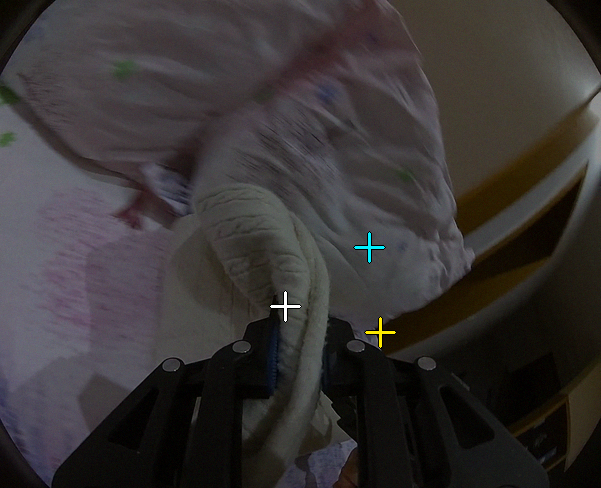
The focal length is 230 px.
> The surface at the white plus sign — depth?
Approximately 0.099m
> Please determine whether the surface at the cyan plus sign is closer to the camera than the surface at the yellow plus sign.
Yes
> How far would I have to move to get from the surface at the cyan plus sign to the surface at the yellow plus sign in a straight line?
Approximately 1.666m
